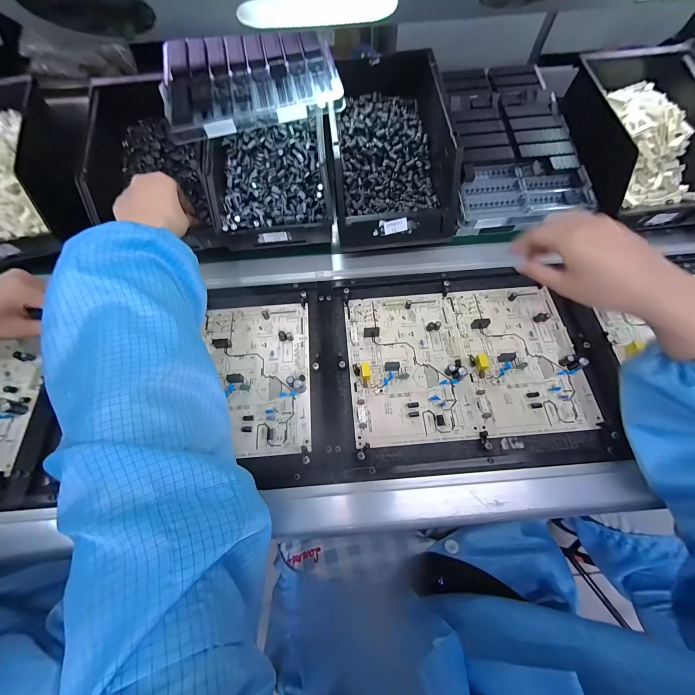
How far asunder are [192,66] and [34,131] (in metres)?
0.219

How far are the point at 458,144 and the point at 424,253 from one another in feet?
0.432

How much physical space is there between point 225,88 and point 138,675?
53.9cm

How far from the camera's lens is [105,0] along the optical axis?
31.1 centimetres

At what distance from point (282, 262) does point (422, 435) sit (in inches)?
12.47

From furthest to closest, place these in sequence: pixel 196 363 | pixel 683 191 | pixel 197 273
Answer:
pixel 683 191
pixel 197 273
pixel 196 363

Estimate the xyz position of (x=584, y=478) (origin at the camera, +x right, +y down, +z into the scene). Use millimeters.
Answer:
(249, 137, 320)

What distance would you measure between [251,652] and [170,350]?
20.2 centimetres

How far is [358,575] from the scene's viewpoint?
1.433 ft

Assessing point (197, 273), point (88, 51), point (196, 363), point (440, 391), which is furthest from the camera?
point (88, 51)

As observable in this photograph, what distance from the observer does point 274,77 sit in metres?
0.391

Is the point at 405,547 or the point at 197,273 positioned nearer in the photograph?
the point at 197,273

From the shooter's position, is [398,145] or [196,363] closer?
[196,363]

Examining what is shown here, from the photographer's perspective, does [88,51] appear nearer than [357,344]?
No

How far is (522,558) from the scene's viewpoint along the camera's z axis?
46.5cm

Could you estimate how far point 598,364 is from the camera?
0.374 metres

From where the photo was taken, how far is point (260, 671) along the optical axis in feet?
0.554

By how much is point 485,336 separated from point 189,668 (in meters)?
0.402

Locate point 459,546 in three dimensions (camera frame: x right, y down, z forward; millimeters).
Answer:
(168, 300, 458)

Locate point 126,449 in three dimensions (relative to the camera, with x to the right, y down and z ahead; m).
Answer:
(-0.135, 0.062, 0.186)

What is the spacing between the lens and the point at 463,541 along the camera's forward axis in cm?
46.4

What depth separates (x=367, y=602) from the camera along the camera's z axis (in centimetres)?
41.8

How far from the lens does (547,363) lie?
385 mm
